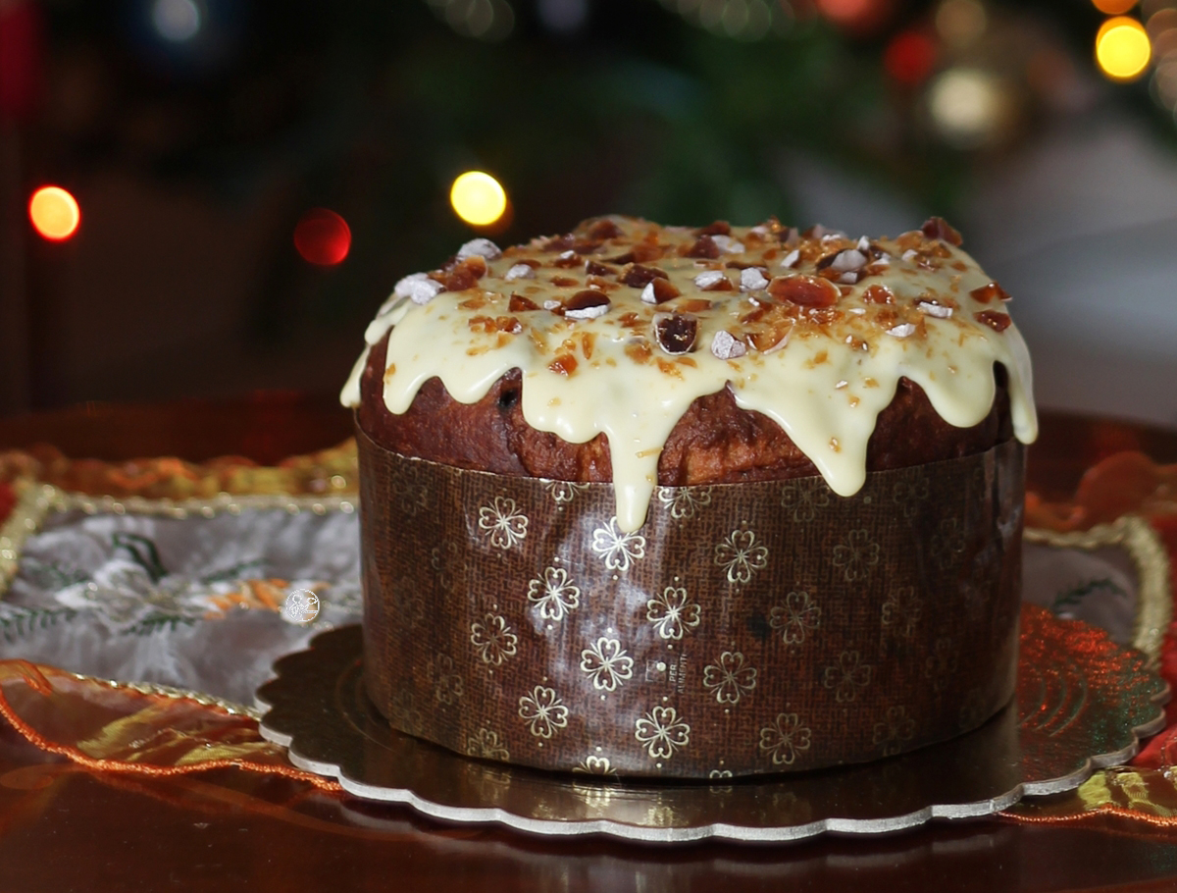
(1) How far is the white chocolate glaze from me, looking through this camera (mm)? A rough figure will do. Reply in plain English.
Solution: The white chocolate glaze has a depth from the camera of 550 millimeters.
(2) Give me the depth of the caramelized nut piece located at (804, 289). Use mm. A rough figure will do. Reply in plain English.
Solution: The caramelized nut piece located at (804, 289) appears at a camera distance of 563 millimeters.
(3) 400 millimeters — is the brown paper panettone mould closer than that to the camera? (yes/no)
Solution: No
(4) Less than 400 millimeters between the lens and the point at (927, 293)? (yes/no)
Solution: No
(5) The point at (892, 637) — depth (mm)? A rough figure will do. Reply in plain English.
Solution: Measured from the camera, the point at (892, 637) is 562 millimeters away.
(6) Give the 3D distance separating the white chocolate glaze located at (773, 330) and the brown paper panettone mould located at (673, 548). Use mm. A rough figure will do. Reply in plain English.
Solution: In the real scene, the white chocolate glaze located at (773, 330) and the brown paper panettone mould located at (673, 548) are separated by 60 millimeters, point to point.
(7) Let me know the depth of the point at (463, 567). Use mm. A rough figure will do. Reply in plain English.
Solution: The camera is separated from the point at (463, 567) by 564 millimeters.
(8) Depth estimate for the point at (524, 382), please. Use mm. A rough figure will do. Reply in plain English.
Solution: The distance between the lens and the point at (524, 382) is 549 millimeters.
